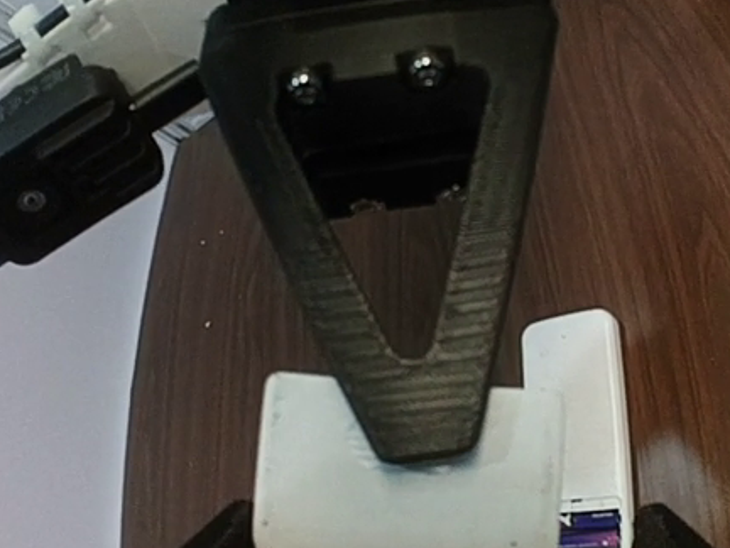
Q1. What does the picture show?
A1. A black gripper part reaches over a pale rectangular object and a narrow white one on a dark wooden surface.

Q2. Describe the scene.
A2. A black, tapered gripper part with a V-shaped opening extends over a dark brown wood-grain surface. Its tip overlaps a pale, flat rectangular object, and a narrow white object with a purple patch lies beside it. At the upper left there is a black device with a white part behind it, next to a pale area beyond the table's edge.

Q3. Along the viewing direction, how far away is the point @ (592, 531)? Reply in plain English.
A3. Close to 9.6 inches.

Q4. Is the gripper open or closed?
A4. Can't tell from this view

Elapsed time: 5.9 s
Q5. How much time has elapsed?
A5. 5.9 seconds have elapsed.

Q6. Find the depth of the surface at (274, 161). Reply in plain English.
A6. 3.6 inches.

